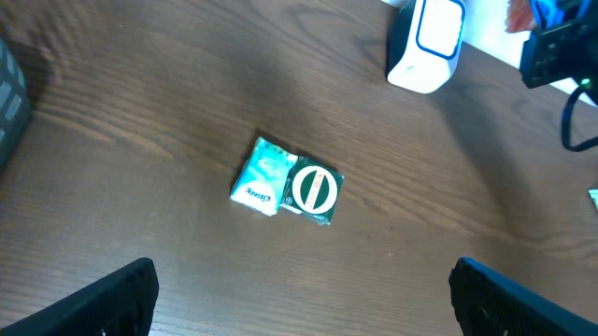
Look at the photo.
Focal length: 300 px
How much length does the packet at pixel (258, 189) have?
The actual length of the packet at pixel (258, 189) is close to 7.3 cm.
Would the packet at pixel (258, 189) make it through a 8.2 cm-wide passage? Write 1 for yes and 0 for no.
1
